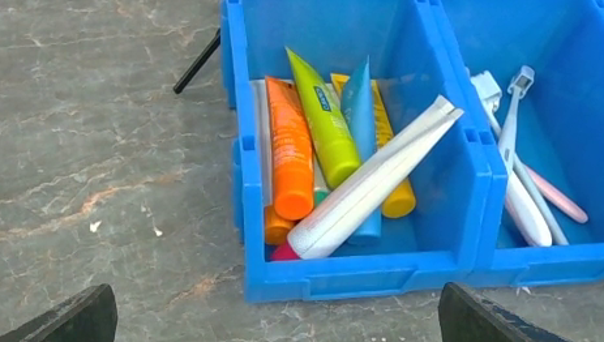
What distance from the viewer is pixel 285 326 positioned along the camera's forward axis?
389 millimetres

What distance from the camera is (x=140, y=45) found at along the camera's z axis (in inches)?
21.25

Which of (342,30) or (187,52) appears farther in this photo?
(187,52)

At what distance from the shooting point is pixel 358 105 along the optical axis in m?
0.454

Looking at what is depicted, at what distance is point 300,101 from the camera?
0.454 meters

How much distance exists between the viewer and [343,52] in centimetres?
50.1

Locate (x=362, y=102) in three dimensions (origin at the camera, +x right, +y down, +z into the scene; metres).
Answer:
(0.047, -0.053, 0.453)

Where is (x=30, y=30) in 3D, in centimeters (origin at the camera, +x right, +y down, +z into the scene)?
(-25.4, -13.0, 53.3)

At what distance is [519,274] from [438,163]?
0.315ft

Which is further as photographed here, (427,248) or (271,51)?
(271,51)

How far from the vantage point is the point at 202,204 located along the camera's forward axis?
0.442 metres

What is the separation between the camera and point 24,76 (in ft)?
1.634

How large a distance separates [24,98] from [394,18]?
319 mm

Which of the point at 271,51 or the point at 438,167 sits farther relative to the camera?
the point at 271,51

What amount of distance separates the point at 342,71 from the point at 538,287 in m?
0.246

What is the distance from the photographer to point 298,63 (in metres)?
0.479

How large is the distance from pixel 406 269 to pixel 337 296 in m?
0.052
